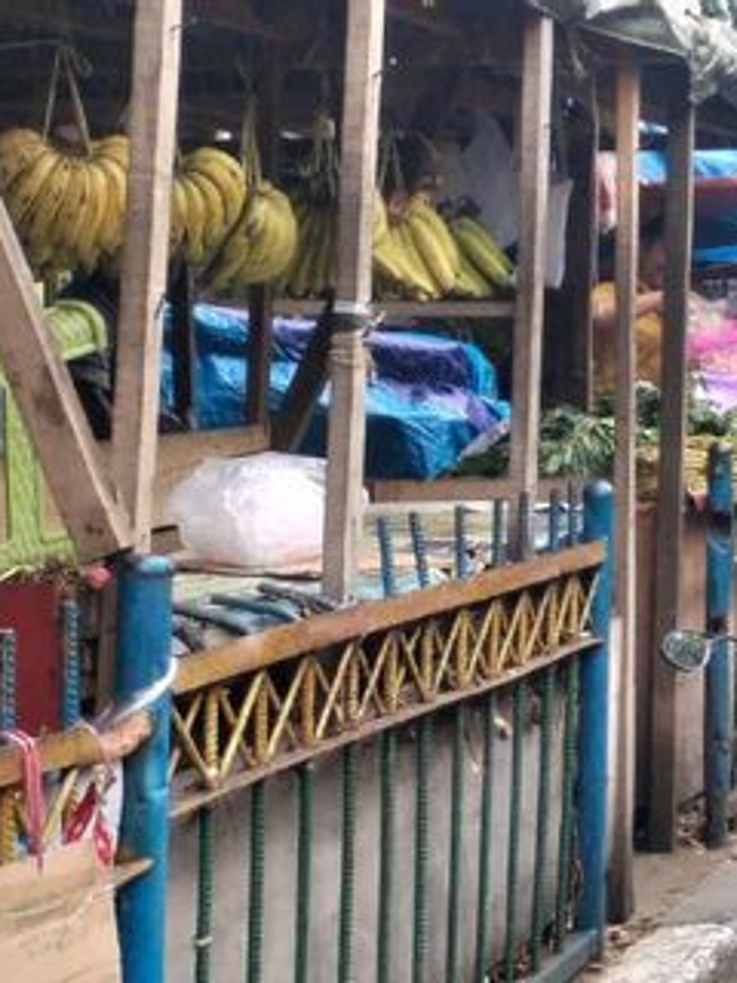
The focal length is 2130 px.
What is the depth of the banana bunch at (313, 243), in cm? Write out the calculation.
Edge pixels: (319, 203), (305, 298)
True size ≈ 25.8 cm
Apparent size = √((319 - 305)² + (298 - 203)²) = 96 px
Distance from the camera = focal length · true size / apparent size = 2130 · 25.8 / 96 = 572.4 cm
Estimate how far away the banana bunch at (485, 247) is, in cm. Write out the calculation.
Edge pixels: (454, 215), (510, 287)
True size ≈ 26.2 cm
Apparent size = √((510 - 454)² + (287 - 215)²) = 91 px
Distance from the camera = focal length · true size / apparent size = 2130 · 26.2 / 91 = 613.3 cm
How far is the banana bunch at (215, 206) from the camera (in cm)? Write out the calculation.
Edge pixels: (202, 147), (202, 264)
True size ≈ 27.0 cm
Apparent size = 264 - 147 = 117 px
Distance from the camera = focal length · true size / apparent size = 2130 · 27.0 / 117 = 491.5 cm
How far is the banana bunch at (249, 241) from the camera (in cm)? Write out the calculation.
Edge pixels: (276, 186), (216, 289)
True size ≈ 29.3 cm
Apparent size = √((276 - 216)² + (289 - 186)²) = 119 px
Distance from the camera = focal length · true size / apparent size = 2130 · 29.3 / 119 = 524.4 cm
